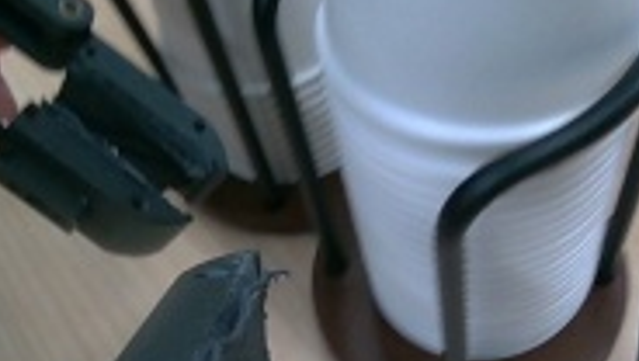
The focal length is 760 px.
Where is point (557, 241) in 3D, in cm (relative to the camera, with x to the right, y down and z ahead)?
(6.1, 1.6, 18.8)

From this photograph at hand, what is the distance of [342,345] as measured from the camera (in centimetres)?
24.5

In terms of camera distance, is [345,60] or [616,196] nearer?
[345,60]

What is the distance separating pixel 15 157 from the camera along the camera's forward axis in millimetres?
160

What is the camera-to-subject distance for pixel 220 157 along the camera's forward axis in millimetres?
174

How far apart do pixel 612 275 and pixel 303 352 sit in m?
0.107

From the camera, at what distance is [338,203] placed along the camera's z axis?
0.276m

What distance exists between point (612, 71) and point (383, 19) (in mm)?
48

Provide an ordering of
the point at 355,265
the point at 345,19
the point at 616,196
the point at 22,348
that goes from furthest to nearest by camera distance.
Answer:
the point at 22,348 → the point at 355,265 → the point at 616,196 → the point at 345,19

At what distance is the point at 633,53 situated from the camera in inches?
6.08

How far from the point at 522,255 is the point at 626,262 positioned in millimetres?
77

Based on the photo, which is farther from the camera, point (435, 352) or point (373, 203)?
point (435, 352)

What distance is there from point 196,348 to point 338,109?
0.109 m

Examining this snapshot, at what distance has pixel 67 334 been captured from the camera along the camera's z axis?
0.280 m

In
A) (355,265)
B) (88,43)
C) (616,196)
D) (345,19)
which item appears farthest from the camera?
(355,265)

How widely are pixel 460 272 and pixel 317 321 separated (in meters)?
0.116

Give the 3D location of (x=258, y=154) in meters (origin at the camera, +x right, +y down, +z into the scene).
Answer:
(-0.019, -0.008, 0.256)

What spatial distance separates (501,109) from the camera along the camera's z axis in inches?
5.87

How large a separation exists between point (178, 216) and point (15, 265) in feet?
0.540

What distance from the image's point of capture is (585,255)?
0.671 ft

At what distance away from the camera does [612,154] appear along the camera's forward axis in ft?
0.573

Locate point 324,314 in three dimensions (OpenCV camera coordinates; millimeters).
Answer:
(2, 46, 253)

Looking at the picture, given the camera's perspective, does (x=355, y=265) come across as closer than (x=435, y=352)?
No
